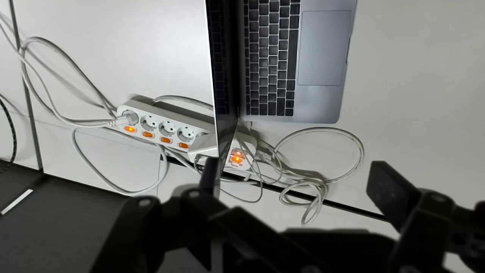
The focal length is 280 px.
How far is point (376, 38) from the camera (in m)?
0.505
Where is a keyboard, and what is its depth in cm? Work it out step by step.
Position in the image: (271, 15)
Endpoints: (245, 58), (296, 58)
Size in the image = 296 − 245 = 51 px
Physical size ≈ 9.8 cm
Depth = focal length × physical size ÷ size in the image = 280 × 9.8 ÷ 51 = 53.8 cm
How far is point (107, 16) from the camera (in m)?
0.554
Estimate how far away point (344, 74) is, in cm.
54.2
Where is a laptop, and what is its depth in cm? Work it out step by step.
Position in the image: (293, 31)
Endpoints: (238, 61), (346, 61)
Size in the image = 346 − 238 = 108 px
Physical size ≈ 20.8 cm
Depth = focal length × physical size ÷ size in the image = 280 × 20.8 ÷ 108 = 53.9 cm
